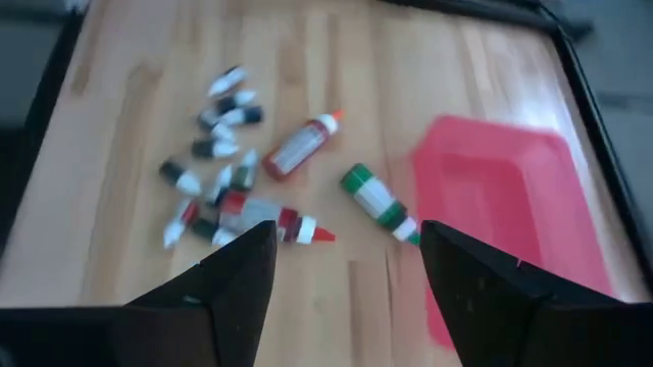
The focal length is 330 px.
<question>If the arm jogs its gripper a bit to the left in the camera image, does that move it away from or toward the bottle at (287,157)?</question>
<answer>toward</answer>
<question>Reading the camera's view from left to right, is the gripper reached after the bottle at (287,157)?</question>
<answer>yes</answer>
